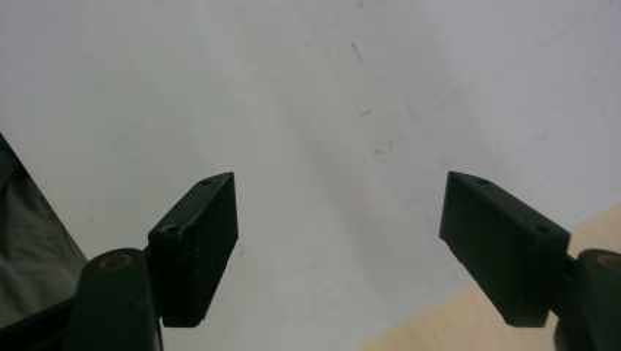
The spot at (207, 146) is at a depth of 21.6 centimetres.
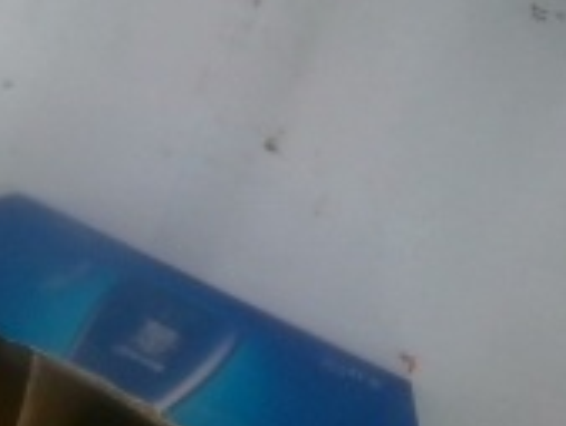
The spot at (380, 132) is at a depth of 38.4 centimetres.
